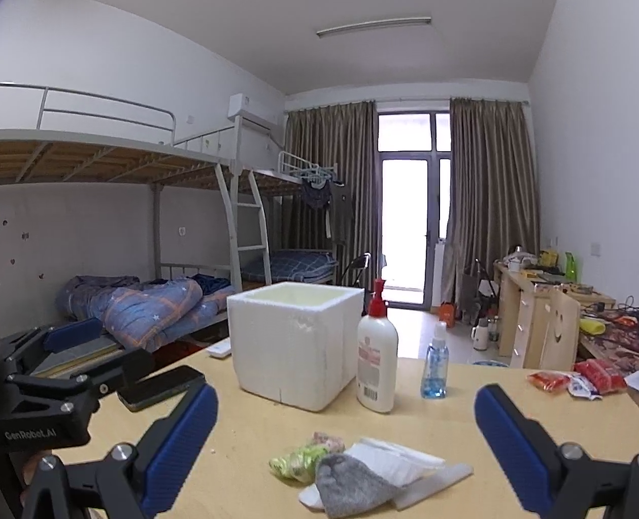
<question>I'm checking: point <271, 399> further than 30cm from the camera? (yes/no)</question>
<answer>yes</answer>
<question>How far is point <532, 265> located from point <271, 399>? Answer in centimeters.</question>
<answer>270.4</answer>
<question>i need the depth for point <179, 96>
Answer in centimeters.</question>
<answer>261.5</answer>
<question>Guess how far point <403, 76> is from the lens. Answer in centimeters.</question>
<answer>347.6</answer>
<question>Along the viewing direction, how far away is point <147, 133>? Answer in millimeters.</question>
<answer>2369</answer>
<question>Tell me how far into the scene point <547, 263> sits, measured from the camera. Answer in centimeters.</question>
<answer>225.0</answer>
